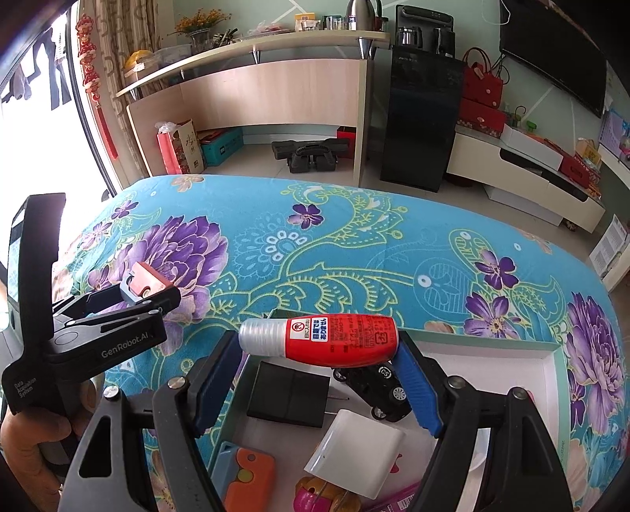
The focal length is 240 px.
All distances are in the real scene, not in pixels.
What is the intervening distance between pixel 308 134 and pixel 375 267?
1.455 meters

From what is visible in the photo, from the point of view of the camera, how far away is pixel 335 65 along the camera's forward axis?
0.887 m

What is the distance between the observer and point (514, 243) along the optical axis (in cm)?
25.3

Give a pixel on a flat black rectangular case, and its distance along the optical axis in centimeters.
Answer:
[289, 400], 14.3 centimeters

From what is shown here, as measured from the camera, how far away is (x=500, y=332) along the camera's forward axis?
18.7 centimetres

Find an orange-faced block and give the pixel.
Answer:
(248, 477)

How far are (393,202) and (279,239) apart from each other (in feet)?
0.536

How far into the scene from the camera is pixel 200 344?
19.8cm

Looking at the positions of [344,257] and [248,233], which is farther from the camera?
[248,233]

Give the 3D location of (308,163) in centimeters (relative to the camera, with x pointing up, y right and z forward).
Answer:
(53.6, -2.8, 111.8)

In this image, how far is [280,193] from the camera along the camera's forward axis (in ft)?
1.077

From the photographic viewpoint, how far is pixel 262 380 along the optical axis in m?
0.150

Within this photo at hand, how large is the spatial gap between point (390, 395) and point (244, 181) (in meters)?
0.366

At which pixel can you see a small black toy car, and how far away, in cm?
[374, 394], 14.8 cm

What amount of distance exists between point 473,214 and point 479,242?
68 millimetres

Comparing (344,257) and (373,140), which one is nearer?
(344,257)

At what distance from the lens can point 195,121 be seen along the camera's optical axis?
4.221 feet

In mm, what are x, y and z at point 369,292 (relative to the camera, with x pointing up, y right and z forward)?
(-21, 54, 227)

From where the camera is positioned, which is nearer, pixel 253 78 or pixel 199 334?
pixel 199 334

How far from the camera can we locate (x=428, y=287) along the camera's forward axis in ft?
0.738
